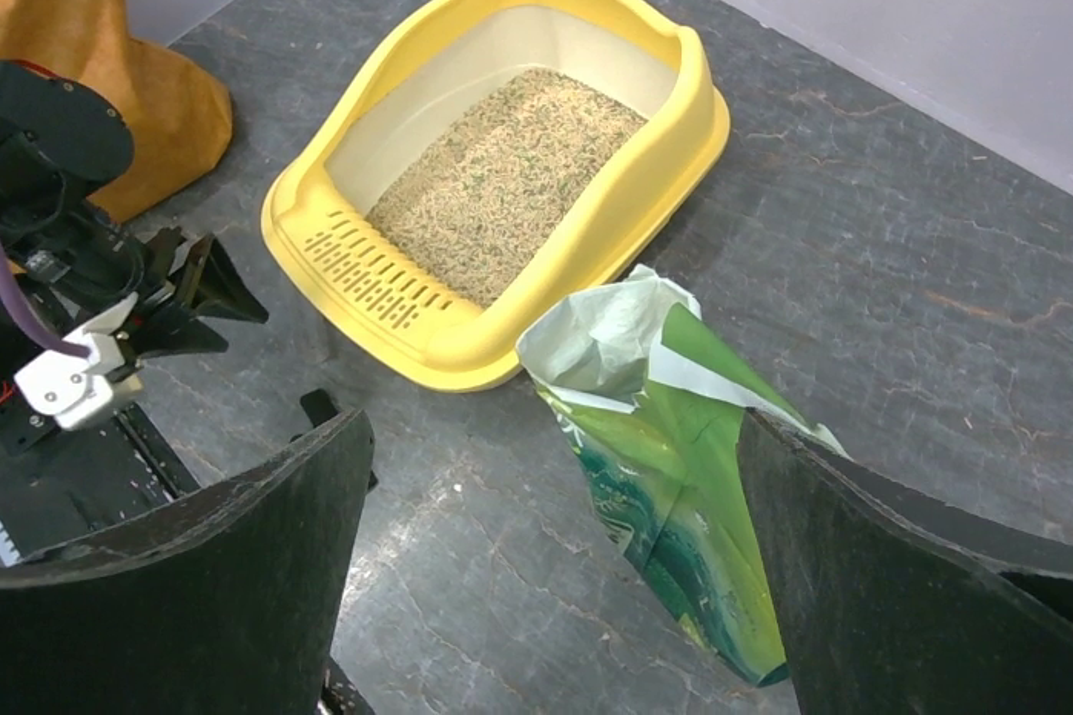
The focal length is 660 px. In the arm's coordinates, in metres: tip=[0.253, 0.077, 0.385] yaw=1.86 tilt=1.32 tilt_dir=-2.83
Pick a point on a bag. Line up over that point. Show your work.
Bag: at (648, 388)
Spot straight below the gripper: (597, 586)
Gap right in the picture ≈ 0.030 m
Gap up in the picture ≈ 0.055 m
Picture right, in the arm's axes = (cos(yaw), sin(yaw)) = (cos(1.86), sin(1.86)) = (-0.285, 0.958)
Picture up, in the arm's axes = (-sin(yaw), cos(yaw)) = (-0.958, -0.285)
Move = gap right × picture right + gap up × picture up = 0.030 × (-0.285, 0.958) + 0.055 × (-0.958, -0.285) = (-0.061, 0.013) m
Target = tip + move = (0.253, 0.077) + (-0.061, 0.013) = (0.192, 0.090) m
Length of the move = √((-0.061)² + 0.013²) = 0.062 m
Lined up before the move (within 0.02 m)? 0.062 ≥ 0.02, so no
